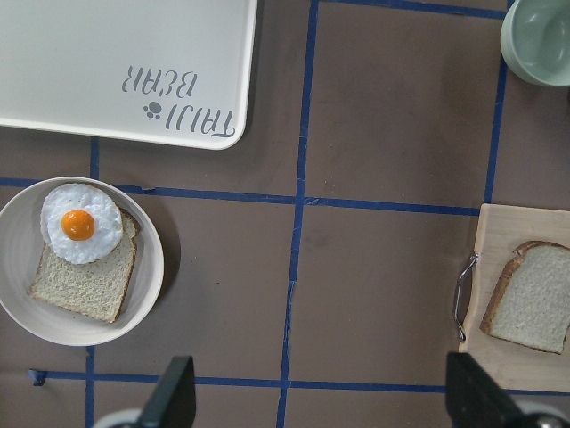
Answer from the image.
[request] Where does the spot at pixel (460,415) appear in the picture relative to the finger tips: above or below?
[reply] In the picture, the spot at pixel (460,415) is below the finger tips.
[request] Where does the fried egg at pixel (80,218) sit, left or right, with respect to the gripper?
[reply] Left, judging by the image.
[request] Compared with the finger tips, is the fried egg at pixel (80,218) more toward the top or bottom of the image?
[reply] The fried egg at pixel (80,218) is nearer the top of the image than the finger tips.
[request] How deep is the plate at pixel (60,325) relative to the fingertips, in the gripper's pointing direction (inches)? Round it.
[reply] Looks like 13 inches.
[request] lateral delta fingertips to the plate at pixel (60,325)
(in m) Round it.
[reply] Estimate: 0.28 meters left.
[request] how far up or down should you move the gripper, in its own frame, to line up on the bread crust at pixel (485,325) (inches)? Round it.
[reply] The gripper should go 4 inches down.
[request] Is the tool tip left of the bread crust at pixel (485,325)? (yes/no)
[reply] yes
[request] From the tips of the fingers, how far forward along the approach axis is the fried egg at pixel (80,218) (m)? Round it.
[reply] Around 0.30 meters forward.
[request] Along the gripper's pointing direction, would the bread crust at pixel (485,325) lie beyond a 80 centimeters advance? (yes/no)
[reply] no
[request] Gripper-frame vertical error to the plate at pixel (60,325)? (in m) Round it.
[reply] It's 0.11 meters down.
